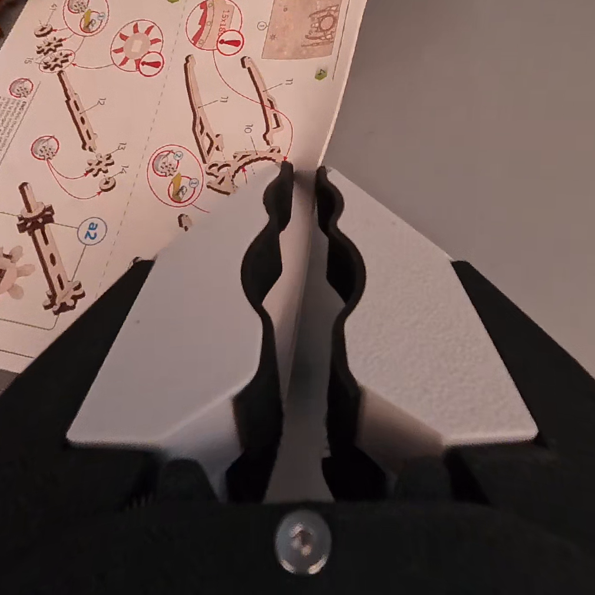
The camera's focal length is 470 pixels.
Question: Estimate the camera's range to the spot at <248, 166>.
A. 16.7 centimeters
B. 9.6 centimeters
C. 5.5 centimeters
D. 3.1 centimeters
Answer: A

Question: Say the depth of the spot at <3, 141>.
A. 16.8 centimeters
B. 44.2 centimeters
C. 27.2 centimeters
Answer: A

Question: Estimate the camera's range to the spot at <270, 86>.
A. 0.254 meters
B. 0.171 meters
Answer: B

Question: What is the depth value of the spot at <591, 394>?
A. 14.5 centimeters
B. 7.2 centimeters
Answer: B

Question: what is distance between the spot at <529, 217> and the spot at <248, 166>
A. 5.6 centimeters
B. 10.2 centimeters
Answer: B

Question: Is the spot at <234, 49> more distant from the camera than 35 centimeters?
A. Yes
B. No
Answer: B

